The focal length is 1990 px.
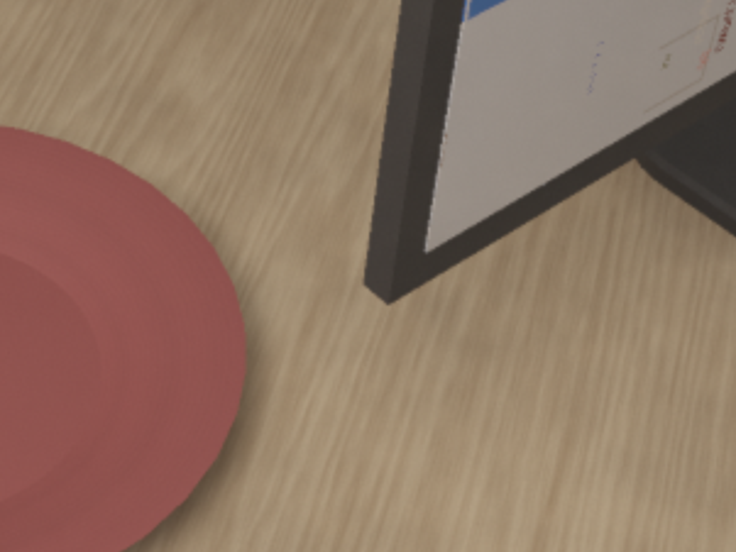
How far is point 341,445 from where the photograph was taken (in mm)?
558

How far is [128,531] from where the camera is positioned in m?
0.51

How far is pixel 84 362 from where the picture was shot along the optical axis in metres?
0.56

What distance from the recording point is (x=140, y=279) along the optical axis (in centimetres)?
57.9

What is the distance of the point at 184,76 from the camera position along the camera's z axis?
0.66 m
